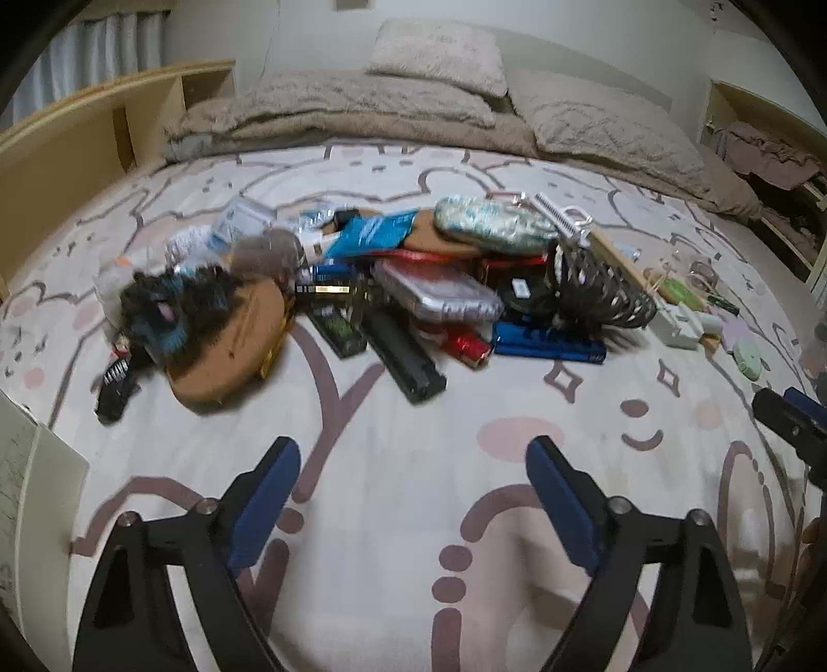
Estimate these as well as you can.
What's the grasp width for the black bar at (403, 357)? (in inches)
0.9 in.
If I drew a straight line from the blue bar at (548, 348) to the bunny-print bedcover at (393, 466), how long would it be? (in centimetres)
12.3 cm.
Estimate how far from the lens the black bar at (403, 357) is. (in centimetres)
18.1 cm.
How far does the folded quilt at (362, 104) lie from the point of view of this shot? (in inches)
21.3 in.
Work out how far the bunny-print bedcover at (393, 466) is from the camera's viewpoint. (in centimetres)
14.6 cm.
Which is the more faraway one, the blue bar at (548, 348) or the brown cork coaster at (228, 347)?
The blue bar.
